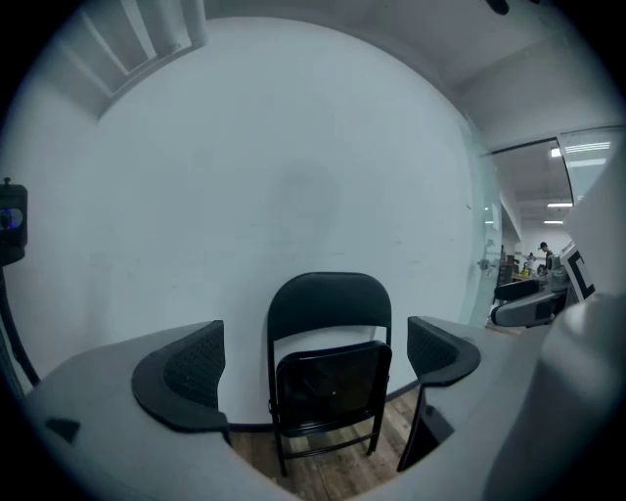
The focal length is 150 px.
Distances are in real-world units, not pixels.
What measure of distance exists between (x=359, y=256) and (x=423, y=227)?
1.259ft

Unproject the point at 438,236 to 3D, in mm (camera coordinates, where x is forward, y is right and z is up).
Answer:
(650, 646, 77)

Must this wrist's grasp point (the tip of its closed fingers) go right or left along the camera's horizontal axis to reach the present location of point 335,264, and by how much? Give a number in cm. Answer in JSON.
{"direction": "right", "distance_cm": 5.4}

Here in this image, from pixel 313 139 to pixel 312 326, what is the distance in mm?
611

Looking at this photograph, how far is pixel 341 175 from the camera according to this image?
0.472m

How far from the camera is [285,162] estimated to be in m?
0.416

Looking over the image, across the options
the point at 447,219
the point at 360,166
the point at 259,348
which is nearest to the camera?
the point at 259,348

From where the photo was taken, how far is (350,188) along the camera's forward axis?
485 mm

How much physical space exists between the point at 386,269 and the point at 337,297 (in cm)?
24.8

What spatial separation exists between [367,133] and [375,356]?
2.791ft

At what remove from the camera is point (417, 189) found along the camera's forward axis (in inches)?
22.83

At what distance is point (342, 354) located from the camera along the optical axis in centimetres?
40.4

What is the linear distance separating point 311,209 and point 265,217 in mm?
143

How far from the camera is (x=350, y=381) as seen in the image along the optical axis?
16.51 inches

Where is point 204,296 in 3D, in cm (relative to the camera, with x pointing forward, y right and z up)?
(37.7, -33.9, -13.8)

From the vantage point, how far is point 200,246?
0.366 meters

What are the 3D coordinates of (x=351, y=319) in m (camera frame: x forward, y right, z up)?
(0.460, 0.117, -0.229)

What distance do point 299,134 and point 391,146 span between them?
40.2cm

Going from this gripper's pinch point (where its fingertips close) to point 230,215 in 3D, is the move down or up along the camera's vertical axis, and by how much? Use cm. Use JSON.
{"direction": "up", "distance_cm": 15.5}

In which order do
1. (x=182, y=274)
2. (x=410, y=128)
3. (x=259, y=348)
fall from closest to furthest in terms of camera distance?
(x=182, y=274), (x=259, y=348), (x=410, y=128)

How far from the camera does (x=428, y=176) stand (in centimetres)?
60.2

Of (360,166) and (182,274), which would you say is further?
(360,166)

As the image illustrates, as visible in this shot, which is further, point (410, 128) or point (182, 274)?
point (410, 128)

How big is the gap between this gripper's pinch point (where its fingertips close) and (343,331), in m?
0.483

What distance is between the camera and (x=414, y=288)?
61.6cm

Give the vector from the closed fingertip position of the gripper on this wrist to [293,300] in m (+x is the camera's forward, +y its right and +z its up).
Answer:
(0.305, -0.074, -0.092)

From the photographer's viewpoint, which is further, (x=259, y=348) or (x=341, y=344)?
(x=341, y=344)
